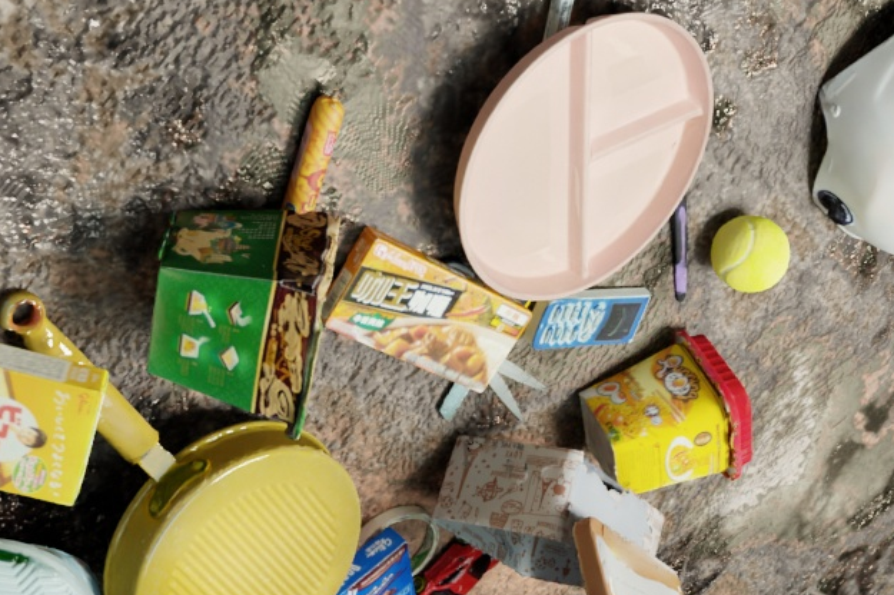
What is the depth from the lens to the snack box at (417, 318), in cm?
96.3
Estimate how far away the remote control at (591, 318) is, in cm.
108.2
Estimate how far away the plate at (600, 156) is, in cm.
95.4
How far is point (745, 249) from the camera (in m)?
1.080
